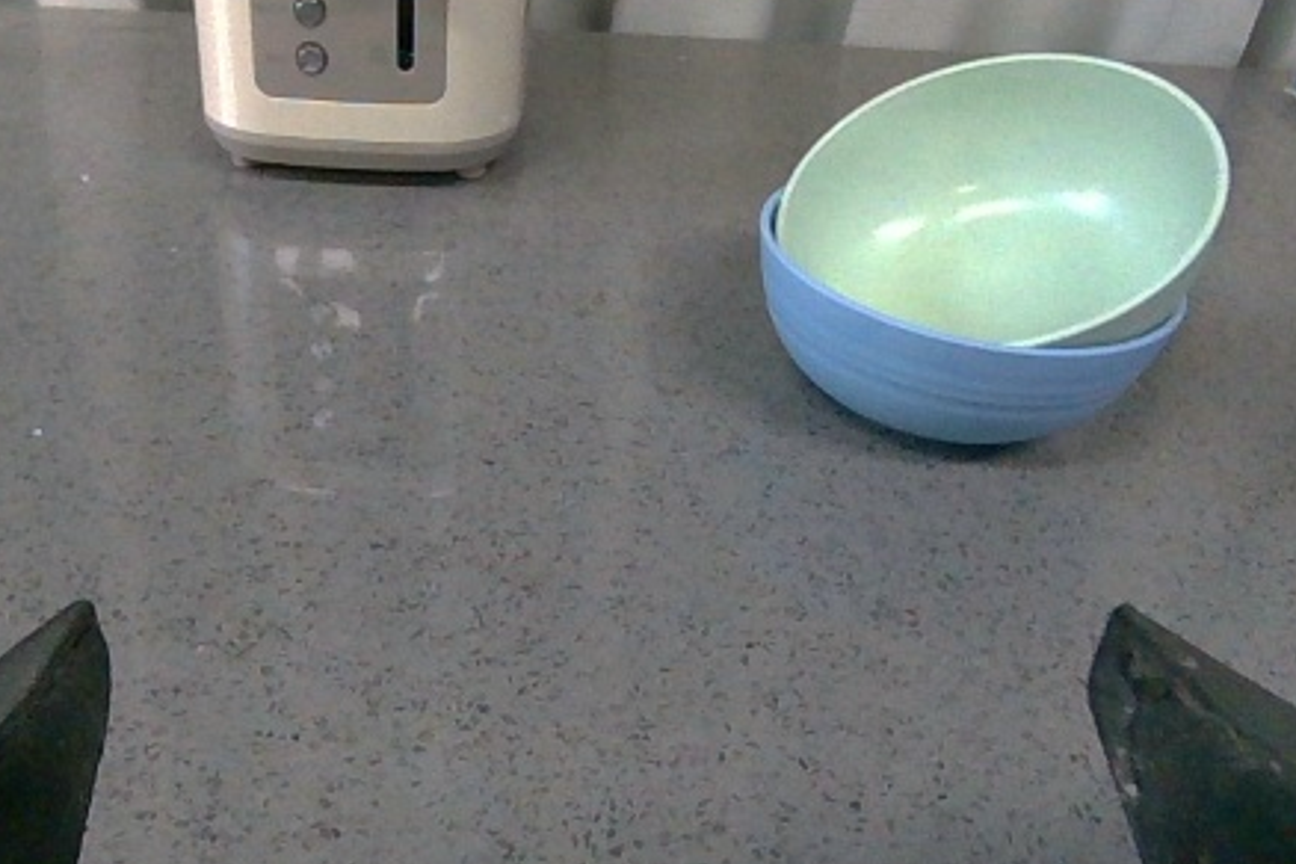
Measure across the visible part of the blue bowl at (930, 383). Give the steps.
True span ~ 11.4 cm
Edge pixels: (767, 293), (1124, 389)
Apparent span = sqrt((1124 - 767)**2 + (389 - 293)**2) = 370 px
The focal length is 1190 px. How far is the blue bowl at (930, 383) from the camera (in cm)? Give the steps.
Distance from the camera = focal length * true span / apparent span = 1190 * 11.4 / 370 = 36.7 cm
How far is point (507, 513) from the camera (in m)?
0.354
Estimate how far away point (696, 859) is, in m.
0.256
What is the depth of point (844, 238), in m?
0.434
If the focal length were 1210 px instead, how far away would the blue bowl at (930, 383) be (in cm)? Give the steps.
Distance from the camera = focal length * true span / apparent span = 1210 * 11.4 / 370 = 37.3 cm
